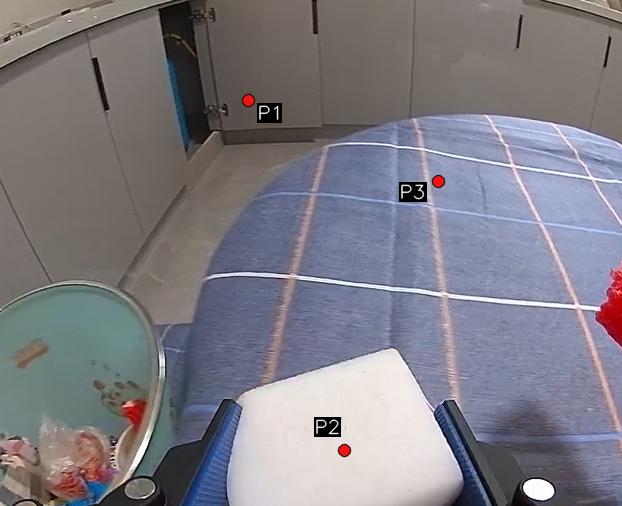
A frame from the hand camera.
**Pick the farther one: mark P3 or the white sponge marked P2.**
Looks like mark P3.

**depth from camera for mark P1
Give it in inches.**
Close to 68.5 inches.

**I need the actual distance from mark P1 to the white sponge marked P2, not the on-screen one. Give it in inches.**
Best guess: 71.7 inches.

